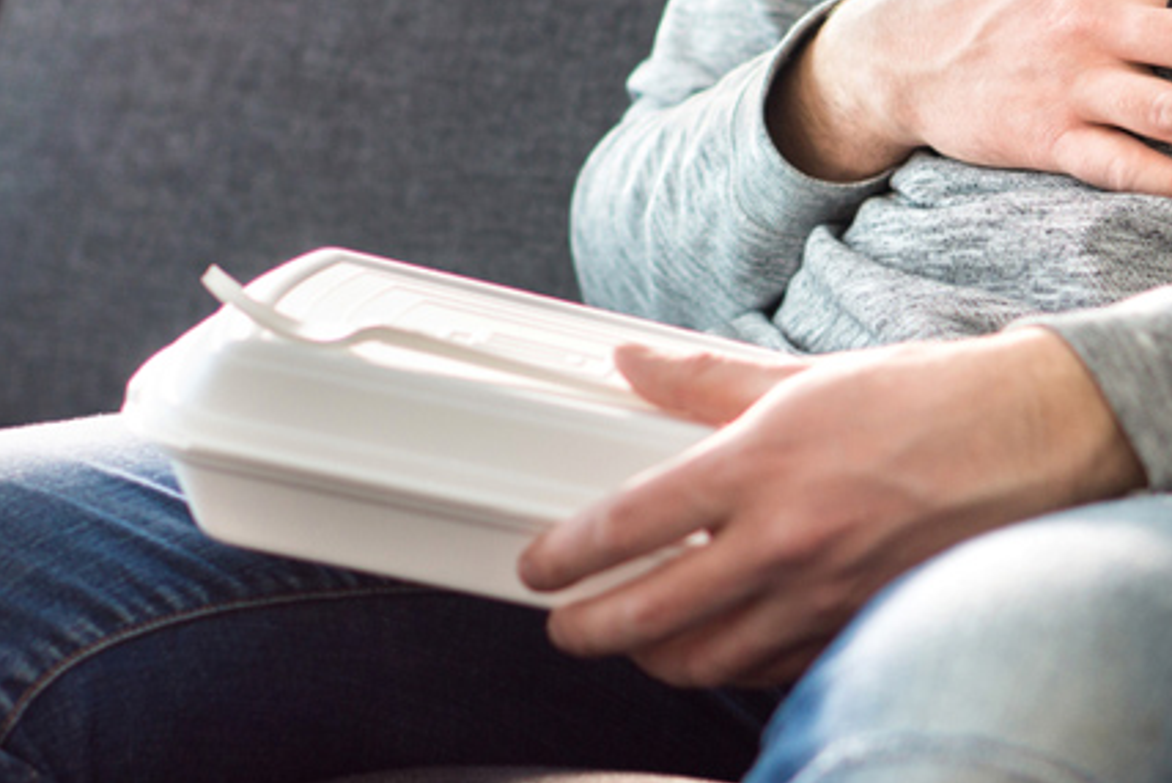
Looking through the camera, the point at (1154,23) is about 100 cm away.
The styrofoam box has a depth from the camera of 83 cm.
The depth of the point at (613,726) is 101 cm.
The point at (215,773) sits 96 cm from the camera.
The point at (229,690) lies at roughly 96 cm from the camera.
A string stretched from the styrofoam box at (404,421) to the point at (613,726) would measure 23 cm.
In the real scene, the point at (1154,23) and the point at (229,690) are separated by 45 cm, point to point.
